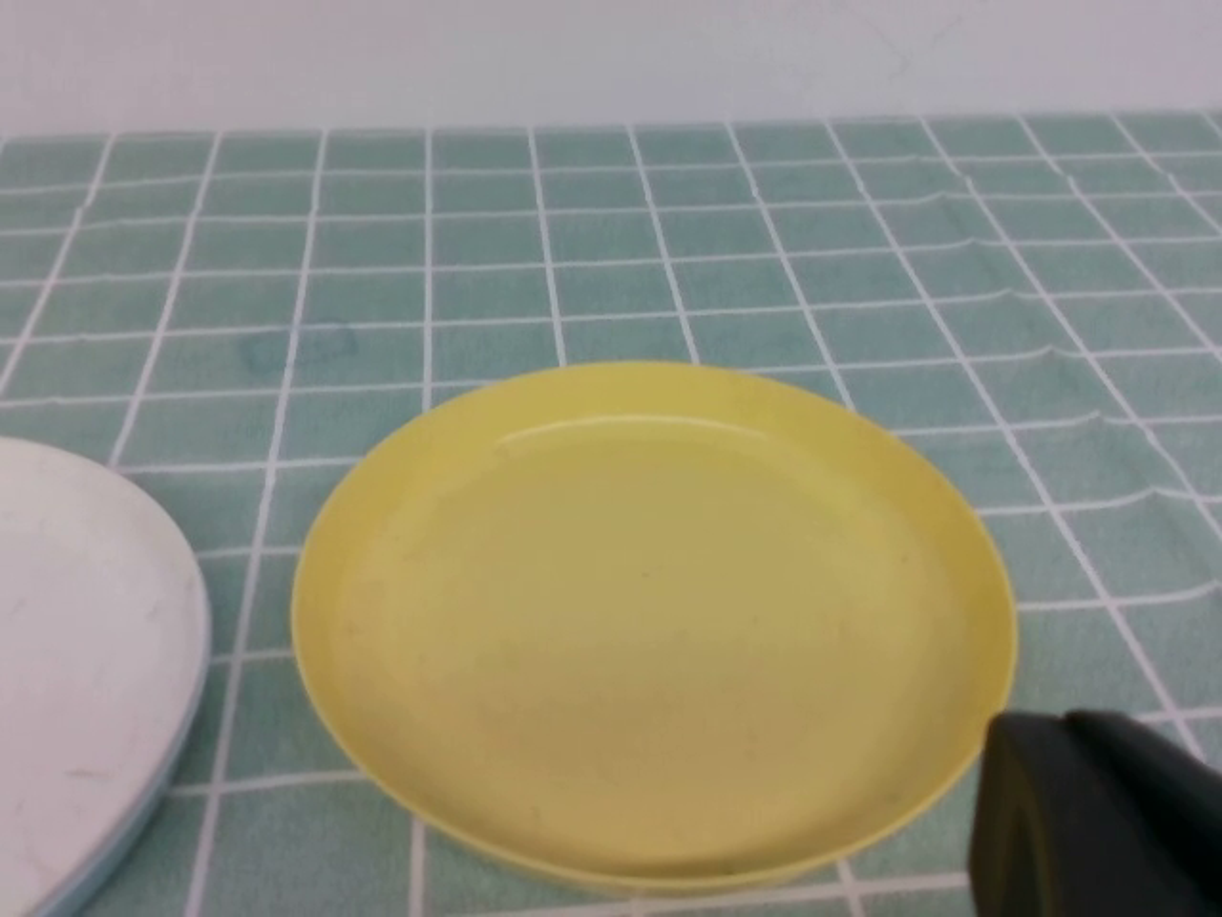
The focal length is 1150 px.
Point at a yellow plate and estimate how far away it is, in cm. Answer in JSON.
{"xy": [650, 610], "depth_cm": 32.2}
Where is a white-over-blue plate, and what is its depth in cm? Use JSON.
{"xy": [79, 667], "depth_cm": 30.3}
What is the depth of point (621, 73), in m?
0.516
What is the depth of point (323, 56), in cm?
49.7
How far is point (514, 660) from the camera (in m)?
0.307
